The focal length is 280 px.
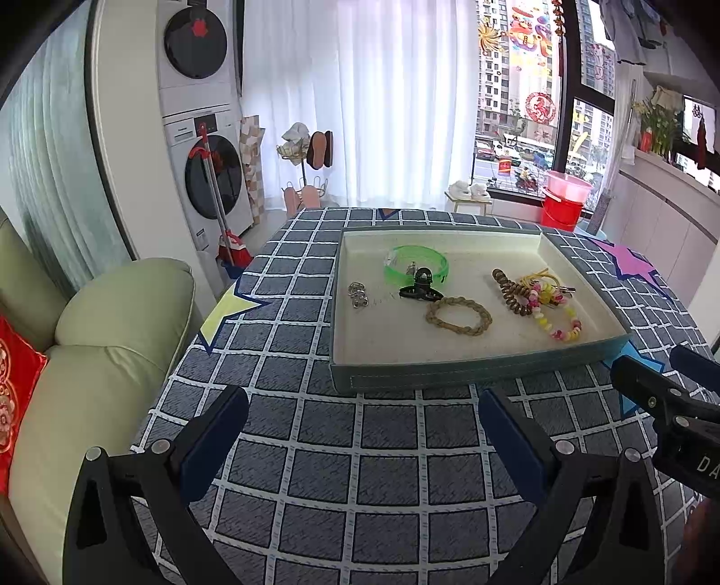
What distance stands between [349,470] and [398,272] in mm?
193

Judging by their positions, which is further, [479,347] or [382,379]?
[479,347]

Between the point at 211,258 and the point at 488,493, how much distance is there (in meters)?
1.300

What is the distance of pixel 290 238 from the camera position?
387 mm

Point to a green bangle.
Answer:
(416, 263)

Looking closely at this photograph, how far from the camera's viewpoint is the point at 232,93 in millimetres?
1238

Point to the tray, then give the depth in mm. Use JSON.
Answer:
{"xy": [450, 375], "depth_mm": 186}

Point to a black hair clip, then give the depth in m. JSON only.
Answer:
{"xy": [420, 287], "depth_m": 0.260}

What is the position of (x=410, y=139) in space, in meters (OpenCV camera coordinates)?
(0.300, -1.067, 1.510)

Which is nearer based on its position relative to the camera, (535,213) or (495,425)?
(495,425)

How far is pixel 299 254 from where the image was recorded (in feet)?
1.163

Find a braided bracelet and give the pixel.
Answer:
[458, 315]

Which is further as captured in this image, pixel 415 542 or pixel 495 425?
pixel 415 542

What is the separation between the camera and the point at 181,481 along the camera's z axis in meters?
0.052

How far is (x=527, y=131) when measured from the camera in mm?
1423

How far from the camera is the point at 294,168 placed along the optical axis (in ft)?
5.744

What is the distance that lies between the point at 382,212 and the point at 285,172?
65.26 inches

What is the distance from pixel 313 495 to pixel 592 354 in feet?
0.833

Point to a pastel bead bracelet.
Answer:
[557, 317]

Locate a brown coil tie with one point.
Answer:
(511,295)

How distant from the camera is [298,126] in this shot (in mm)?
1448

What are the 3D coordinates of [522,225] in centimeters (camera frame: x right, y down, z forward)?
(28.5, -14.8, 42.3)

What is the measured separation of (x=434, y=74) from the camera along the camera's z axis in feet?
3.889
